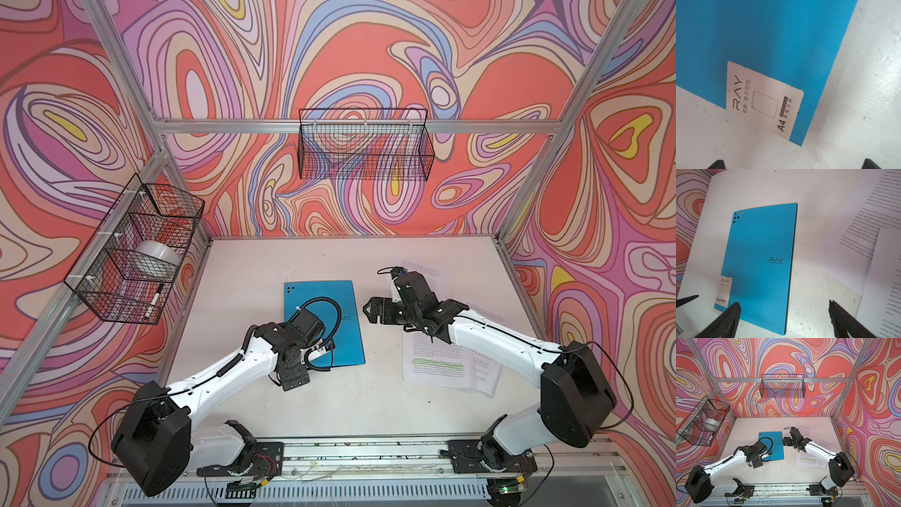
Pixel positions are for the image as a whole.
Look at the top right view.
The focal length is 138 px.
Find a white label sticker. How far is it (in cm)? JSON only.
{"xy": [763, 97], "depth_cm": 13.4}
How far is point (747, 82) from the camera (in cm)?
13.4
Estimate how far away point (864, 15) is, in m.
0.101
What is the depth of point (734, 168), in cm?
24.9
